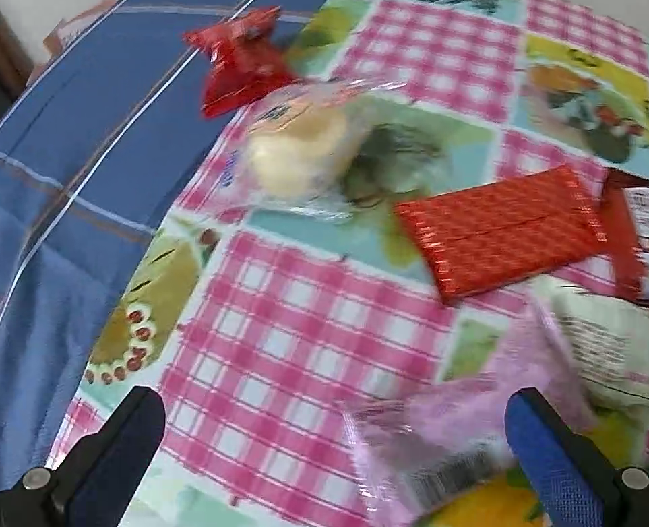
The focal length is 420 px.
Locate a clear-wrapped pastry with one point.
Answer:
(301, 141)

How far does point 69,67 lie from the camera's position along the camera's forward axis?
1.090ft

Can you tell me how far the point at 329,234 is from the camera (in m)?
0.21

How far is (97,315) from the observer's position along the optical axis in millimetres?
208

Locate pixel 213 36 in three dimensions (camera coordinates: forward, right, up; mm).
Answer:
(239, -74, 151)

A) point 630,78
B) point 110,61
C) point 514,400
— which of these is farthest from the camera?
point 110,61

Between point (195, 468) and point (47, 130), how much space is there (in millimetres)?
304

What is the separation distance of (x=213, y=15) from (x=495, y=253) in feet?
1.08

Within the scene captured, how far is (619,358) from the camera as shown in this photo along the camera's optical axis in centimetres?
15.0

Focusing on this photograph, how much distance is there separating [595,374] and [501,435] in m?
0.06

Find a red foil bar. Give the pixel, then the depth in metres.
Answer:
(503, 229), 0.193 metres

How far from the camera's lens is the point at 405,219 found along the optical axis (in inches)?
7.79

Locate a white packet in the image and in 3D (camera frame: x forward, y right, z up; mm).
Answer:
(611, 350), at (153, 131, -39)

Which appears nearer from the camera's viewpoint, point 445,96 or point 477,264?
point 477,264

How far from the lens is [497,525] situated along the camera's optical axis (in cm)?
14.3

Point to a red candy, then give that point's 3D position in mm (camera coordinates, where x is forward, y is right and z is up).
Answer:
[239, 59], at (237, -54, 130)

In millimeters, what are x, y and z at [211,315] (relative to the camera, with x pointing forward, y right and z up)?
(201, -56, -26)

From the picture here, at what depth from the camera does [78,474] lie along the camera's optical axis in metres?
0.07

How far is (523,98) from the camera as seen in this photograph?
238 millimetres

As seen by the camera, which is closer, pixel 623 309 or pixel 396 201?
pixel 623 309

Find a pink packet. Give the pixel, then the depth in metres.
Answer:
(428, 450), 0.132 metres

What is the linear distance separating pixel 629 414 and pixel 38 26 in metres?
1.25
